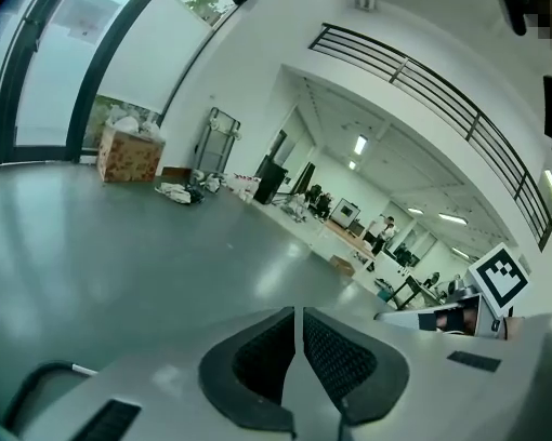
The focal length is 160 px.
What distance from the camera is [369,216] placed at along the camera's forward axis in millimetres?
5984

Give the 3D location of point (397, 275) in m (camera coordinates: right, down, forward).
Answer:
(3.645, 1.654, 3.981)

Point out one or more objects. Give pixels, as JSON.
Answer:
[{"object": "cardboard box", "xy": [130, 156]}]

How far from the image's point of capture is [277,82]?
2.419m

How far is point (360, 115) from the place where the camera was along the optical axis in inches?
106.23

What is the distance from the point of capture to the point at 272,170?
157.95 inches

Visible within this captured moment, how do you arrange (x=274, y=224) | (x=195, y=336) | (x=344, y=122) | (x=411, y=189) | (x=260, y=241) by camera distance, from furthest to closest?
(x=411, y=189)
(x=344, y=122)
(x=274, y=224)
(x=260, y=241)
(x=195, y=336)

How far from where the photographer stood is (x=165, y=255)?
101.9 centimetres

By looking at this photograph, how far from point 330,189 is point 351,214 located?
13.433 feet

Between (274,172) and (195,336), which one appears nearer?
(195,336)

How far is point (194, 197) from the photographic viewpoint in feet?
5.976

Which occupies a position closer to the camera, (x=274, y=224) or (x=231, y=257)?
(x=231, y=257)

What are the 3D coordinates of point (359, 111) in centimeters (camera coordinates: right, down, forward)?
(155.6, -215.3, 261.2)

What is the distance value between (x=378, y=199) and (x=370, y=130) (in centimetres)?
365.9

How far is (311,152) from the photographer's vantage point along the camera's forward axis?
6.477 metres

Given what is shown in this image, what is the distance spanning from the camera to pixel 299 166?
21.701 feet

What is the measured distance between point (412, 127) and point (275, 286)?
262.8cm

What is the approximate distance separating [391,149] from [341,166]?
3295 millimetres
